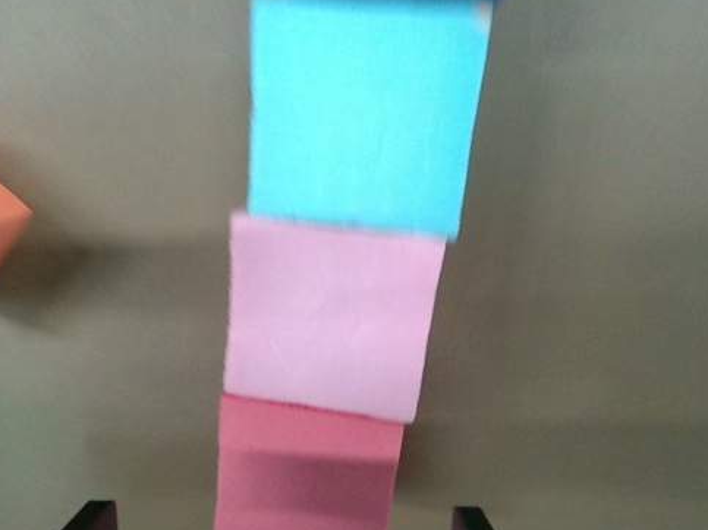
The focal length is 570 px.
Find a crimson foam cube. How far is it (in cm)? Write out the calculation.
Location: (308, 488)
Endpoints: (217, 475), (392, 503)
Span in pixels = sqrt((392 - 217)**2 + (503 - 475)**2) = 177 px
Physical span ~ 6.1 cm
Depth = focal length * physical span / span in pixels = 570 * 6.1 / 177 = 19.6 cm
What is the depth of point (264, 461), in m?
0.194
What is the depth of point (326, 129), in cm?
15.3
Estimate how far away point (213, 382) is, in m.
0.258
